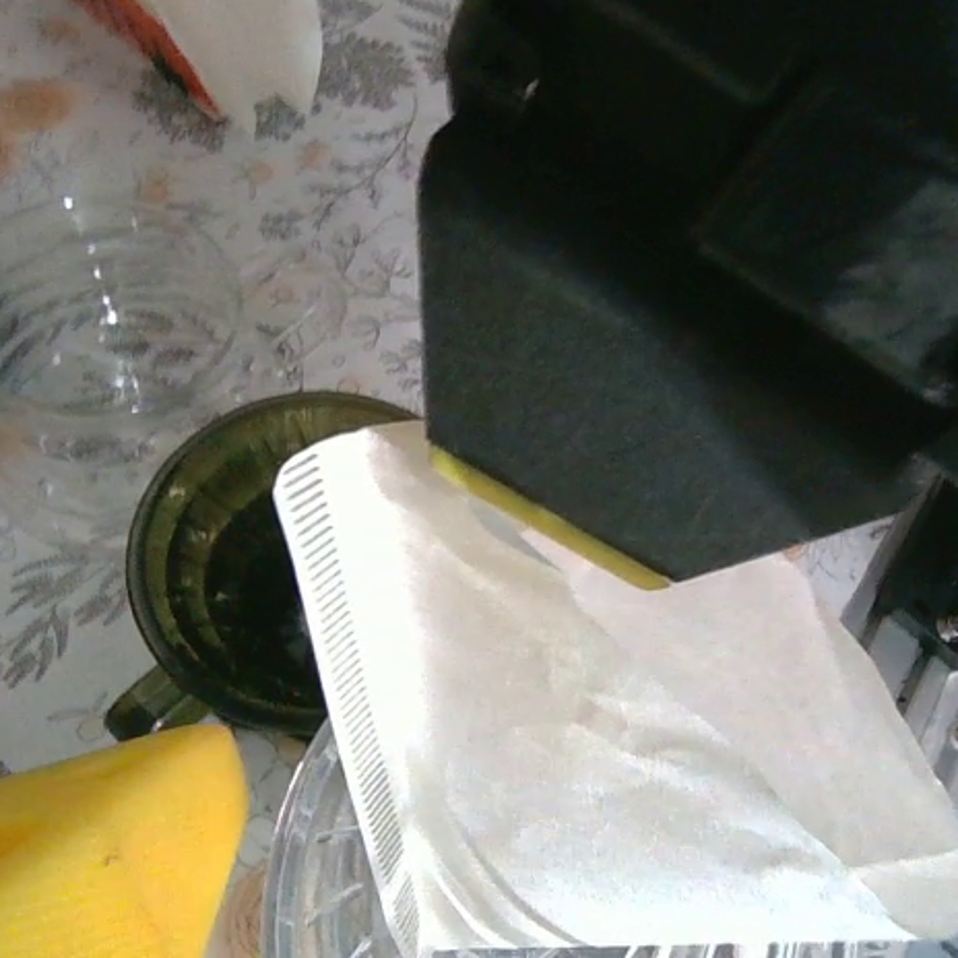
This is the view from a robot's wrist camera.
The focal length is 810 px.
Q: If this photo were printed and then turned round through a half circle, which side would the green dripper at pixel x=213, y=566 be on, right or left?
[1] left
[2] right
A: 2
Q: To get the green dripper at pixel x=213, y=566 closer to the gripper, should someone slide it left or right in the camera image?
[1] left
[2] right
A: 2
Q: In a depth map coloured red for near and blue for far, would the green dripper at pixel x=213, y=566 be redder than the coffee filter at pixel x=618, y=775?
[1] no
[2] yes
A: 1
